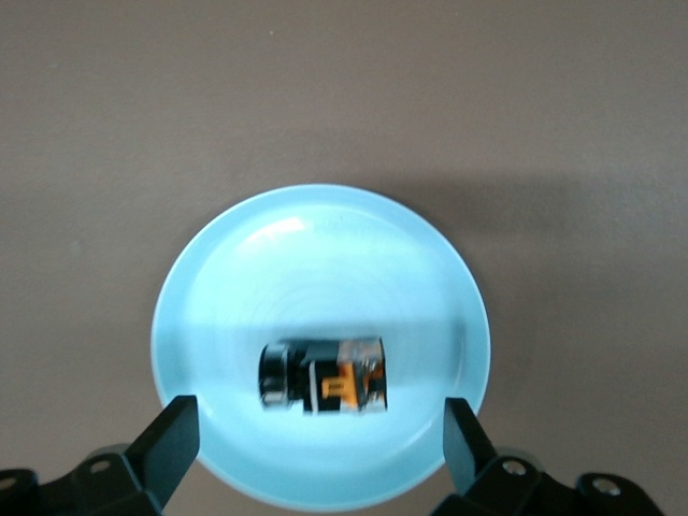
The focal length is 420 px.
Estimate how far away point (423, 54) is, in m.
0.223
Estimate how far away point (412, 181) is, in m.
0.231
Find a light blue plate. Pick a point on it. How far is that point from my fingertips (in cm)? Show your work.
Where the fingertips would meet: pixel (321, 420), depth ≈ 16.4 cm
Light blue plate: pixel (309, 260), depth ≈ 23.1 cm
Ahead = object depth − fingertip depth = 23.1 − 16.4 = 6.7 cm
Right of the fingertips ≈ -1.1 cm
Down from the fingertips ≈ -6.3 cm
Total distance = √(ahead² + right² + down²) = √(6.7² + (-1.1)² + (-6.3)²) = 9.3 cm
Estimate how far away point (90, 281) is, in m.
0.243
